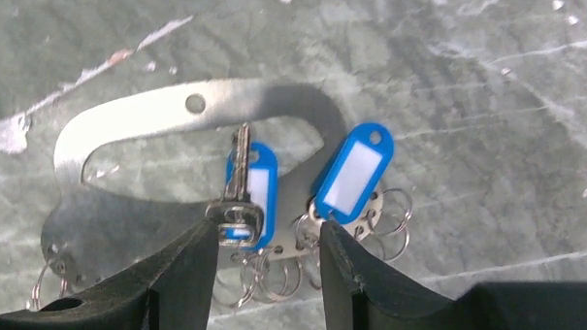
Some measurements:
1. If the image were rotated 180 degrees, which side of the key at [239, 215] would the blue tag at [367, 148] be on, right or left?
left
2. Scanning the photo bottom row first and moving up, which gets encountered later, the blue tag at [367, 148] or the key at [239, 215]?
the blue tag
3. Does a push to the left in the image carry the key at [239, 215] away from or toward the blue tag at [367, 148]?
away from
